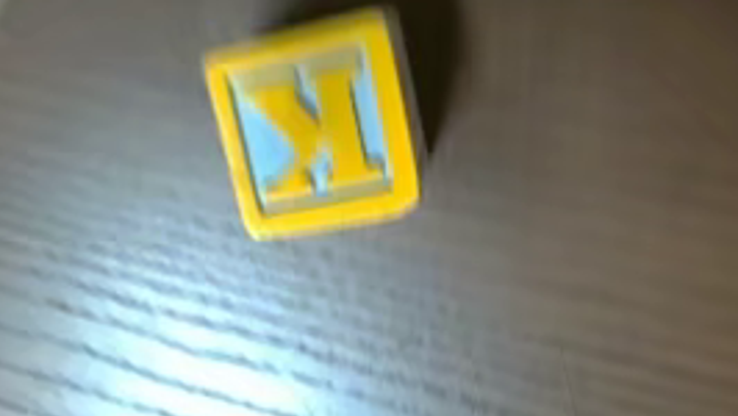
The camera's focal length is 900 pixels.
- Could you tell me the width of the yellow block, in millimeters? A rough figure will do.
- 30 mm
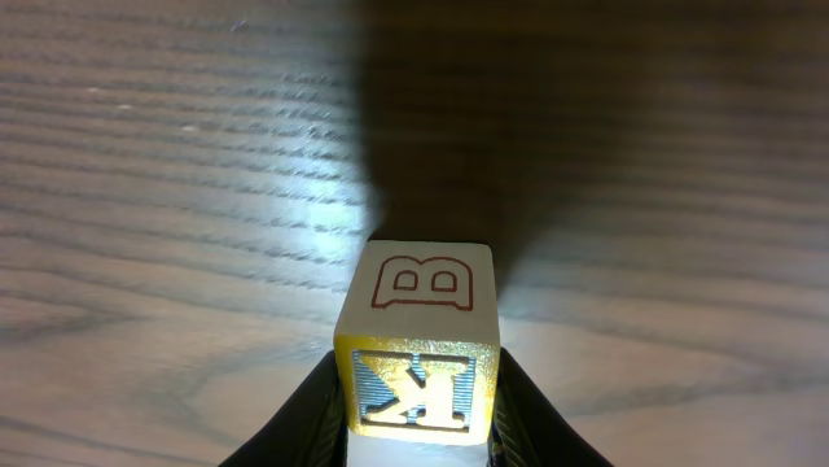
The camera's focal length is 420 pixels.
- Could you tell me the width of the pale block, in millimeters? A rough figure will do.
- 30 mm
